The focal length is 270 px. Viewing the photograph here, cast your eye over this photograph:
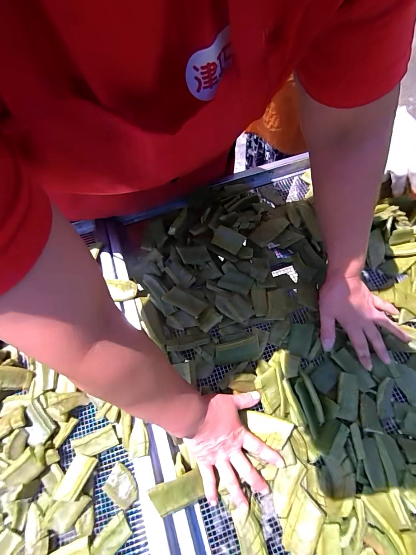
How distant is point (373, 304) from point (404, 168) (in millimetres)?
207

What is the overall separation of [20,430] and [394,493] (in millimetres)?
503

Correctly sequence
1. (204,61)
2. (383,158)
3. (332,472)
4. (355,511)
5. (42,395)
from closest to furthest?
1. (204,61)
2. (383,158)
3. (355,511)
4. (332,472)
5. (42,395)

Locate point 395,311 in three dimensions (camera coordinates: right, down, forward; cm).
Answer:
(29.2, 5.3, 42.5)

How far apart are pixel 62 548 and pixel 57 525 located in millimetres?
27

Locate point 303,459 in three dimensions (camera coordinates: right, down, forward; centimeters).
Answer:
(13.3, 25.3, 38.0)

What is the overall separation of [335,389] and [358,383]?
3.3 centimetres

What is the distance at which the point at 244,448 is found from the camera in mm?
369

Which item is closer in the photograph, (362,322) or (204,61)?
(204,61)

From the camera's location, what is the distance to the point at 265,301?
0.466 meters

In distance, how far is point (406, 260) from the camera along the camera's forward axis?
460 millimetres

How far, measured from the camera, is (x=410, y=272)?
0.463 meters

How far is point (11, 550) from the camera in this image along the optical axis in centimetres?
34.6

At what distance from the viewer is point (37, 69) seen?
148mm

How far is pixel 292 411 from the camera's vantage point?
396 millimetres

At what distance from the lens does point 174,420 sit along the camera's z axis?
11.78 inches

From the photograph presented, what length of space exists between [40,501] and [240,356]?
0.344 metres

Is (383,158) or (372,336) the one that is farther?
(372,336)

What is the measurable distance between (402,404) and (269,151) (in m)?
0.690

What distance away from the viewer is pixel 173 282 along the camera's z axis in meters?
0.465

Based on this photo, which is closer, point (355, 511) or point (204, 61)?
point (204, 61)

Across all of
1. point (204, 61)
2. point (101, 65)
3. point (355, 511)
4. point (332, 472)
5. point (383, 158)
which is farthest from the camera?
point (332, 472)

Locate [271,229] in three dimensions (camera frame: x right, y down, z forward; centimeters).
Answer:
(11.4, -8.6, 48.8)
